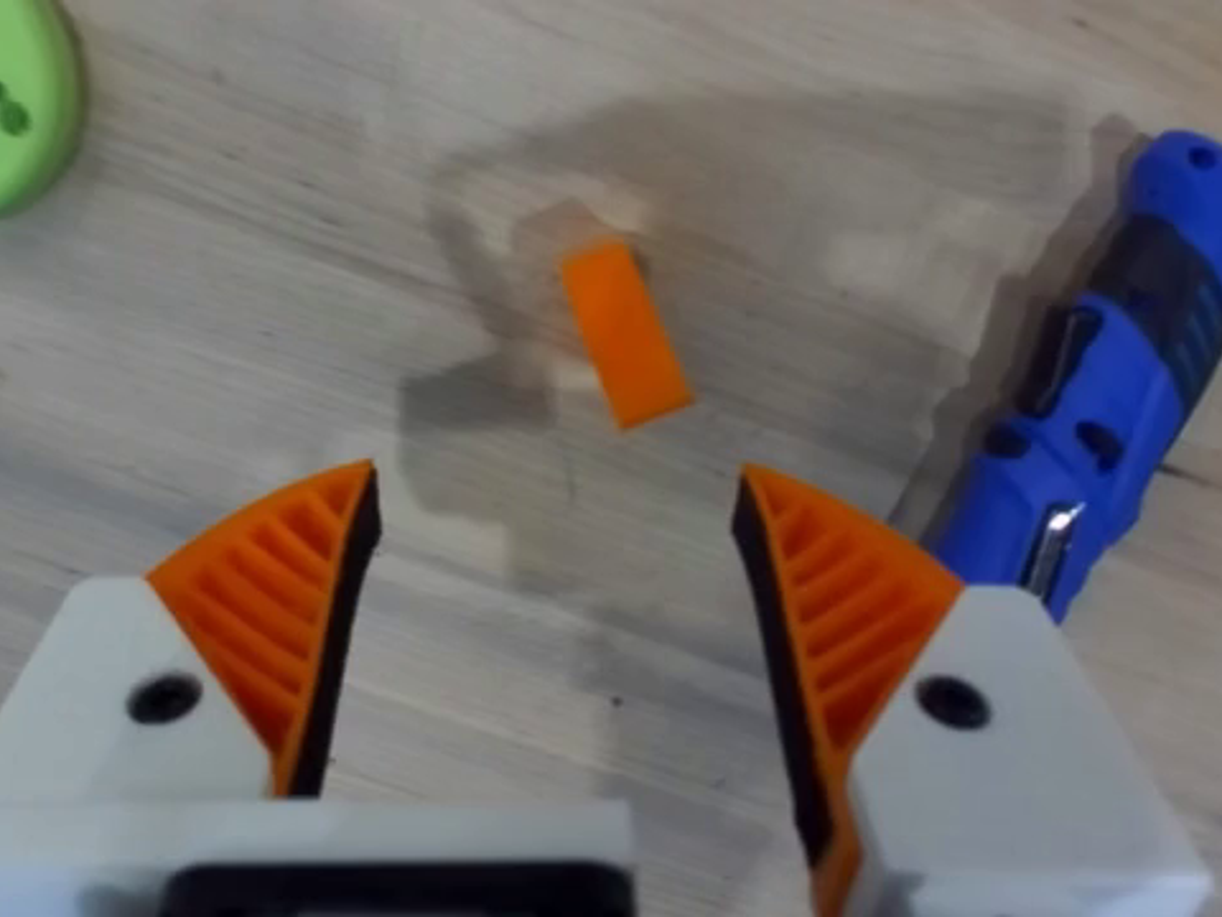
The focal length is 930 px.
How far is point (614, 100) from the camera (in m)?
0.29
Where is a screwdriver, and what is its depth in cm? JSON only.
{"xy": [1095, 406], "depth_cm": 28.0}
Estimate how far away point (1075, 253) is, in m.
0.30
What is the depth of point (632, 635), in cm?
34.3
